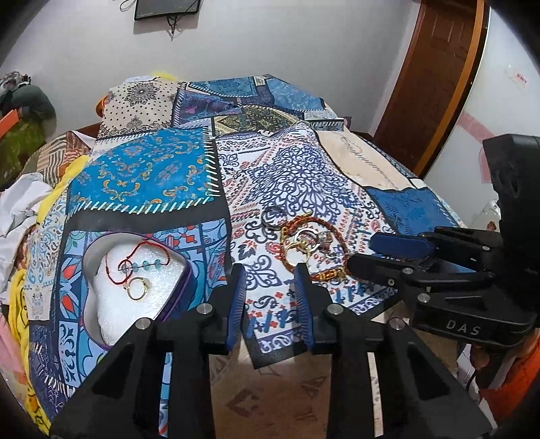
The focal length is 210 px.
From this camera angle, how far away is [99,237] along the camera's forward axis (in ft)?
0.44

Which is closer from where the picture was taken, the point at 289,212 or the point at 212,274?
the point at 212,274

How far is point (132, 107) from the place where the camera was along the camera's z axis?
0.41 m

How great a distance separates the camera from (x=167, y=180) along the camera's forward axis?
239 mm

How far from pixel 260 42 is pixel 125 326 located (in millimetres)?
1590

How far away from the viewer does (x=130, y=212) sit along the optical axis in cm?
19.8

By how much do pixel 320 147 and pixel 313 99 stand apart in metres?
0.54

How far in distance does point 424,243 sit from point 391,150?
6.839ft

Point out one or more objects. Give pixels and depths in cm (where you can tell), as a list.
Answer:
- silver ring [272, 217]
- brown door [435, 78]
- blue patchwork spread [290, 176]: 21.3 cm
- gold ring [137, 287]
- red cord bracelet [134, 267]
- wall screen [165, 8]

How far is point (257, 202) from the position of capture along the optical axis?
194mm

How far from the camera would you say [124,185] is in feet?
0.71

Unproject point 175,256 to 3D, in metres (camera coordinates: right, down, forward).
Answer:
(-0.074, 0.030, 0.148)

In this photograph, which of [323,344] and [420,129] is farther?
[420,129]

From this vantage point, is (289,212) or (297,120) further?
(297,120)

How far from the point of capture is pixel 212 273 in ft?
0.52

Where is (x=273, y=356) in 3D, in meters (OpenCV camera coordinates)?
(0.002, 0.075, 0.095)

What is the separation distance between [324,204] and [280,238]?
0.195 ft

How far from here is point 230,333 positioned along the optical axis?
2.77 inches
